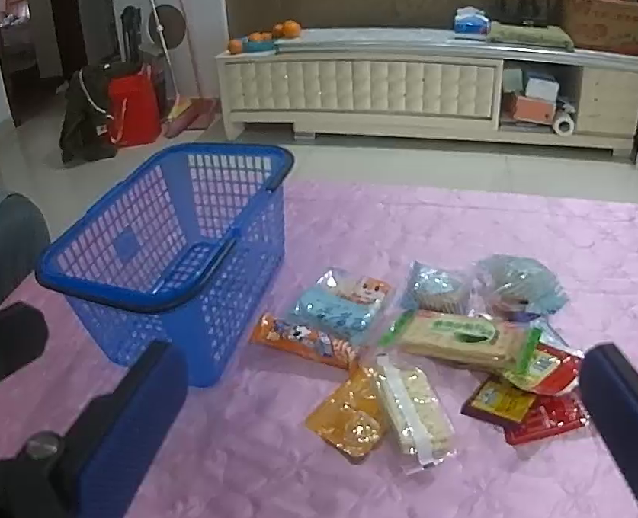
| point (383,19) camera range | 179 centimetres. |
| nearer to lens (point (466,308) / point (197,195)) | Point (466,308). |
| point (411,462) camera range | 33 centimetres. |
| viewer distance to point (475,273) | 48 centimetres. |
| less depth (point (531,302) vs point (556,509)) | Point (556,509). |
